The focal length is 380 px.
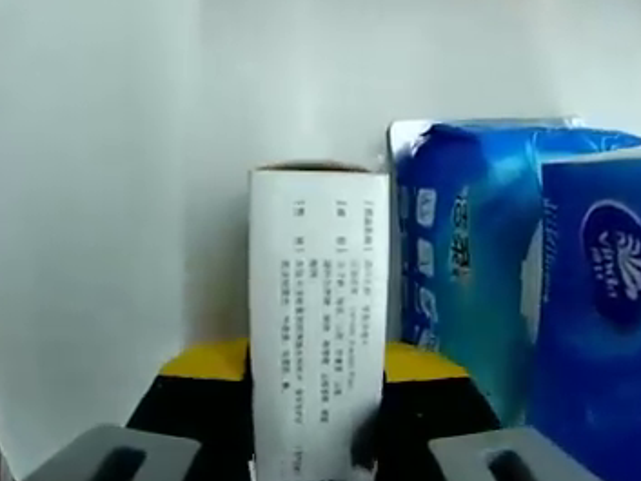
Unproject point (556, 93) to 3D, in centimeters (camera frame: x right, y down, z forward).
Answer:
(12.1, -6.8, 15.6)

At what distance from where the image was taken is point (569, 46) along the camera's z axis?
0.509 ft

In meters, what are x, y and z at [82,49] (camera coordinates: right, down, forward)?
(-0.090, -0.068, 0.110)

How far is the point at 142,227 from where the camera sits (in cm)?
12.5

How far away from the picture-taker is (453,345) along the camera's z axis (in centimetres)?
12.3

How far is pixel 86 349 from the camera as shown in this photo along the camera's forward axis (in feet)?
0.415

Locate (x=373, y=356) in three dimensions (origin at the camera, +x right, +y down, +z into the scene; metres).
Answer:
(0.011, 0.025, 0.078)

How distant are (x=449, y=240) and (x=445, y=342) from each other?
0.037m

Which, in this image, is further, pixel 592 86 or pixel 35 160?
pixel 592 86

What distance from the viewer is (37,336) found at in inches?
4.78

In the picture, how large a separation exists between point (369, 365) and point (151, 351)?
93 mm

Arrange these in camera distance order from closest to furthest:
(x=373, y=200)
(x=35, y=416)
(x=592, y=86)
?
1. (x=373, y=200)
2. (x=35, y=416)
3. (x=592, y=86)

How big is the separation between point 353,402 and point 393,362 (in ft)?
0.077

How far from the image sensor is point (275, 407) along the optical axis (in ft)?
0.248

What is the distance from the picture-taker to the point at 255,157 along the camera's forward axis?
13.0 centimetres

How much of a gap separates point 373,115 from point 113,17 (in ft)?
0.355

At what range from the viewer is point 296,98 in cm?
13.0

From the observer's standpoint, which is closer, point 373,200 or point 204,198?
point 373,200

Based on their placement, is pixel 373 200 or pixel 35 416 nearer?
pixel 373 200

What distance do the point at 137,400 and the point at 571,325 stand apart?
5.87 inches

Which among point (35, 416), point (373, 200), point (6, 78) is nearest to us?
point (373, 200)

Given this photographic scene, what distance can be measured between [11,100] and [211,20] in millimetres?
88

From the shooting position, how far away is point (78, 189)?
118 mm
